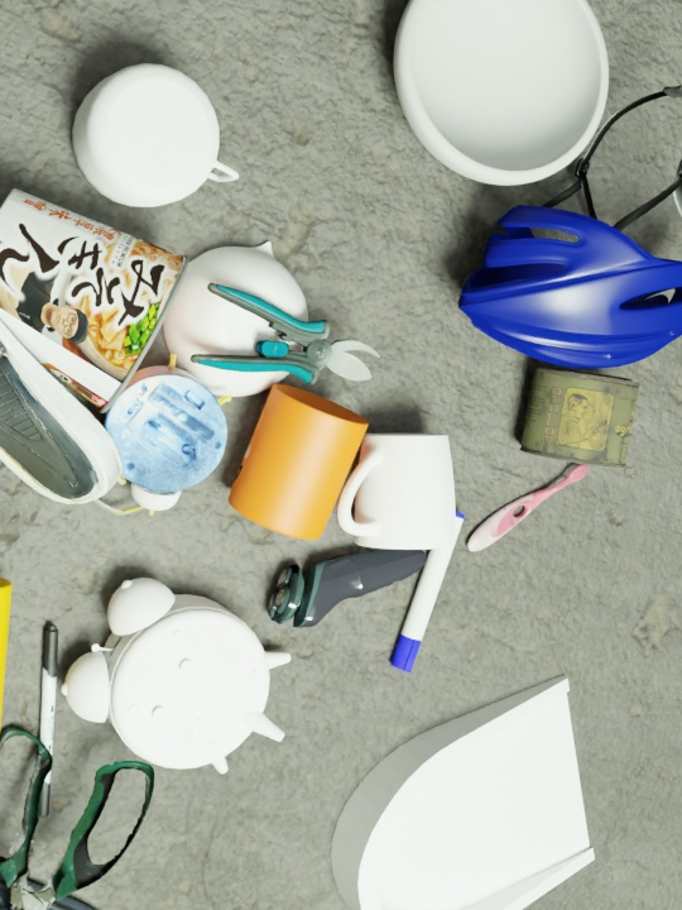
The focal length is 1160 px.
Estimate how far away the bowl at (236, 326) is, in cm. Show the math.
Edge pixels: (235, 246), (235, 397)
Physical size across the view ≈ 11.3 cm
Size in pixels = 397 − 246 = 151 px
Distance from the camera = focal length × physical size / size in pixels = 1160 × 11.3 / 151 = 86.8 cm
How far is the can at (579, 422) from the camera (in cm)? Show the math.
Edge pixels: (525, 407), (632, 425)
Physical size across the view ≈ 9.2 cm
Size in pixels = √((632 − 525)² + (425 − 407)²) = 109 px
Distance from the camera = focal length × physical size / size in pixels = 1160 × 9.2 / 109 = 97.9 cm
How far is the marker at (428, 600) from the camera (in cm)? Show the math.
Edge pixels: (457, 510), (401, 670)
Physical size across the view ≈ 14.4 cm
Size in pixels = √((457 − 401)² + (670 − 510)²) = 170 px
Distance from the camera = focal length × physical size / size in pixels = 1160 × 14.4 / 170 = 98.3 cm
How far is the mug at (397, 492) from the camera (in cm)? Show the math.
Edge pixels: (336, 509), (457, 509)
Physical size across the view ≈ 9.6 cm
Size in pixels = 457 − 336 = 121 px
Distance from the camera = focal length × physical size / size in pixels = 1160 × 9.6 / 121 = 92.0 cm
